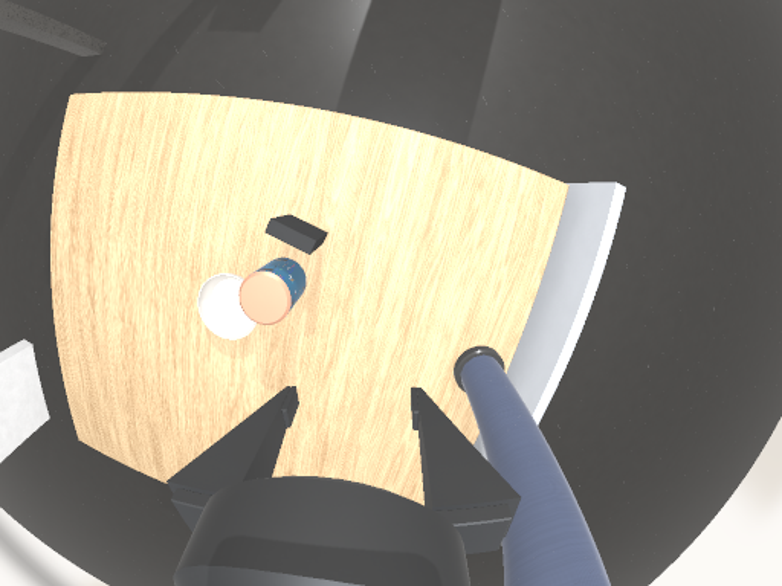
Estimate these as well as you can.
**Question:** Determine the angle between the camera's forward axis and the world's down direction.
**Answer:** 16 deg

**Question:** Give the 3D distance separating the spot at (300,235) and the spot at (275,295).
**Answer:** 8.3 cm

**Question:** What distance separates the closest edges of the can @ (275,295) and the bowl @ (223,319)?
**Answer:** 0.7 cm

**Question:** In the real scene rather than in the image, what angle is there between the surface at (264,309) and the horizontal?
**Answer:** 0 deg

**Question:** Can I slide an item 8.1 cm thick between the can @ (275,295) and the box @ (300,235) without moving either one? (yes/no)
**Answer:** no

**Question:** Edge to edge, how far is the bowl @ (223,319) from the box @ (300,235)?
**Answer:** 10.2 cm

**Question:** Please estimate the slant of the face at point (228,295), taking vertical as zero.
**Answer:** 90 deg

